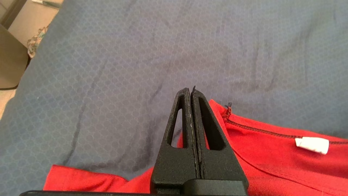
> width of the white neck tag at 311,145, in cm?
About 1.3 centimetres.
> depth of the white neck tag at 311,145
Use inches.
6.7 inches, roughly.
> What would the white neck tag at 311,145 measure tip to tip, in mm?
Roughly 33 millimetres at its longest.
